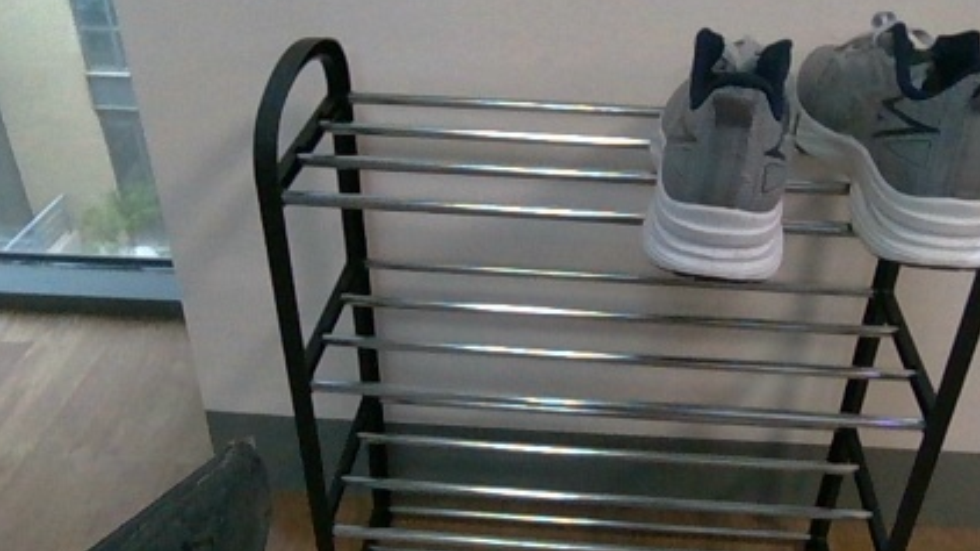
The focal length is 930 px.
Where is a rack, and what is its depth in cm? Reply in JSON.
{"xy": [537, 535], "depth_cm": 96.4}
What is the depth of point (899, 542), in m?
0.714
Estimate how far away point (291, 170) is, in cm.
60.8
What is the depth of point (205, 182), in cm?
78.4
